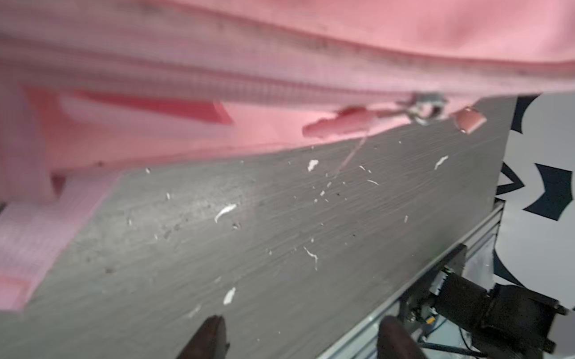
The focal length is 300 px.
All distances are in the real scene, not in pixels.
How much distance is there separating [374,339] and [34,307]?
13.94 inches

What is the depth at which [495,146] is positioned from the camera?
509 millimetres

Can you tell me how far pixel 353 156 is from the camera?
10.15 inches

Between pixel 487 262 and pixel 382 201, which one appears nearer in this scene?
pixel 382 201

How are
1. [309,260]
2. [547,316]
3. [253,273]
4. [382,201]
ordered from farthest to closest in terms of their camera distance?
[547,316] > [382,201] > [309,260] > [253,273]

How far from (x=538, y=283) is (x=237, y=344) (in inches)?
27.54

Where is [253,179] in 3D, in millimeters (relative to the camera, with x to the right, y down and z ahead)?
(-22, -1, 197)

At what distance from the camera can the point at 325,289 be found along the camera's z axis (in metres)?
0.284

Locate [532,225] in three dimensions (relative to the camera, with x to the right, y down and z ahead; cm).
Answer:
(51.1, 9.0, 61.1)

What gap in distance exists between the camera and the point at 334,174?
24.9 cm

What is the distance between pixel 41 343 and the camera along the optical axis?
0.145m

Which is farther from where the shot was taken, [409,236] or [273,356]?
[409,236]

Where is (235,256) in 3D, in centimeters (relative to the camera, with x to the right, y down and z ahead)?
(-3.5, 4.8, 20.4)

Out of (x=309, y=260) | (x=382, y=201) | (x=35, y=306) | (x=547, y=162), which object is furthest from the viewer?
(x=547, y=162)

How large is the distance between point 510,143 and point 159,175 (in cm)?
70.1

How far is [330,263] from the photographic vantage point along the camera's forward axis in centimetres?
27.8

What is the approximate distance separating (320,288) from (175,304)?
13.9cm

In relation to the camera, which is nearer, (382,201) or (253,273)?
(253,273)

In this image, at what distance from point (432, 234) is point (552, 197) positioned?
0.352m

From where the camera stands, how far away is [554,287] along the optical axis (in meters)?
0.602

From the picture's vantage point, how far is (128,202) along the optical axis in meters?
0.151

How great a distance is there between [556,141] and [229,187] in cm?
66.1

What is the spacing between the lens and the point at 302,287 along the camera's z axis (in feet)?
0.858
